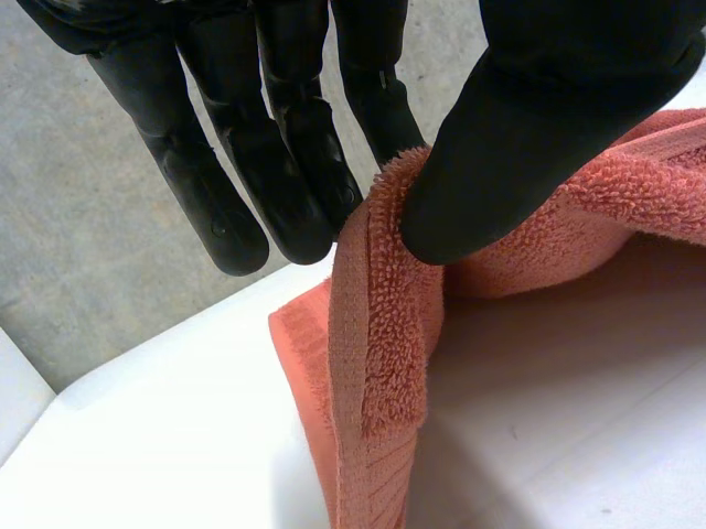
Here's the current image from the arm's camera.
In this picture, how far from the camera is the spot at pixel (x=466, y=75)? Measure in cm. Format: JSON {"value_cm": 70.7}
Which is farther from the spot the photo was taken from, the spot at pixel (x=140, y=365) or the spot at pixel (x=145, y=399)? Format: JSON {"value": "spot at pixel (x=140, y=365)"}
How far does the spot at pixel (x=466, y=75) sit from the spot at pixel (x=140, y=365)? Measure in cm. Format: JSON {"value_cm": 66.0}
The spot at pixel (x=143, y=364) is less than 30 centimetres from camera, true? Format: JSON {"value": false}
